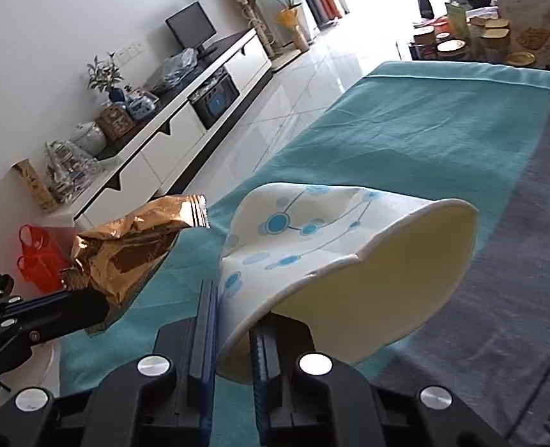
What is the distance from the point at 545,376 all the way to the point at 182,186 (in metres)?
1.890

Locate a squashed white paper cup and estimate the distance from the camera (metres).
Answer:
(329, 264), 0.100 metres

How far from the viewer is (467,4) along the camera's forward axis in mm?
1170

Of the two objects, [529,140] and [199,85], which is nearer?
[529,140]

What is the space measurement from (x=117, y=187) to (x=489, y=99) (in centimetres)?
157.0

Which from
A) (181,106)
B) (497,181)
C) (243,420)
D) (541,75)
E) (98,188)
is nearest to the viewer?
(243,420)

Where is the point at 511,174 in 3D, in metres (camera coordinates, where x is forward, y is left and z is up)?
(0.204, -0.144, 0.027)

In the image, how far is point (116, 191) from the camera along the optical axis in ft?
5.174

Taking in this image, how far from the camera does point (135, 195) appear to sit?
5.445ft

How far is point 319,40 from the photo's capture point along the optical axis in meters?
2.936

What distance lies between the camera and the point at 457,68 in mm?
302

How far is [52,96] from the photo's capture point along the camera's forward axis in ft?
5.273

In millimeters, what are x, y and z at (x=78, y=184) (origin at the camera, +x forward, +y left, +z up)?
(1559, 854, 164)

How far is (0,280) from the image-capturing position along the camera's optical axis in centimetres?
122.4

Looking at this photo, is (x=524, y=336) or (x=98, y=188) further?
(x=98, y=188)

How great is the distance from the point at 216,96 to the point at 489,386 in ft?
7.120

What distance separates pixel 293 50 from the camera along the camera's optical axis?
288.1 centimetres

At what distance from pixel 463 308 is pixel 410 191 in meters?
0.091
